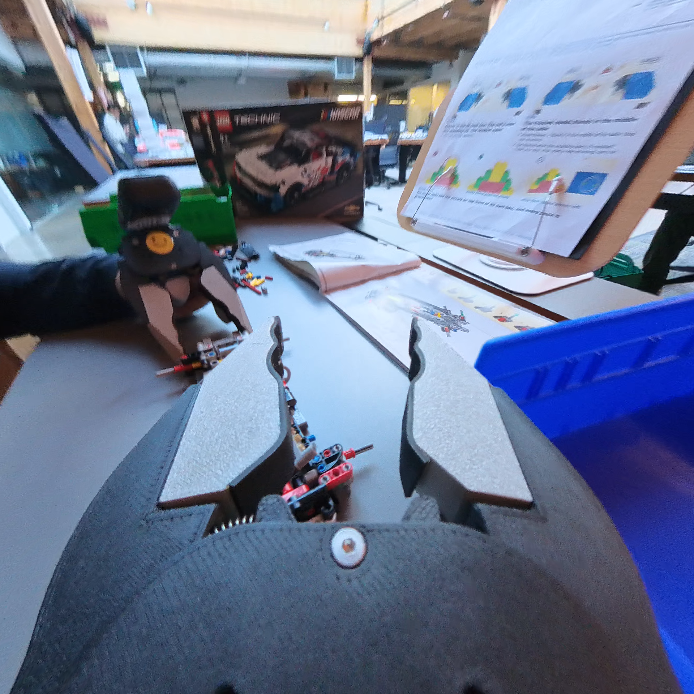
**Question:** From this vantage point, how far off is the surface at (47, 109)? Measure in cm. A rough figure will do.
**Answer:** 464

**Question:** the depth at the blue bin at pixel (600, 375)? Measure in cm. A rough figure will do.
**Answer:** 20

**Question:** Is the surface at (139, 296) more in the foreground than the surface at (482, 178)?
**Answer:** Yes.

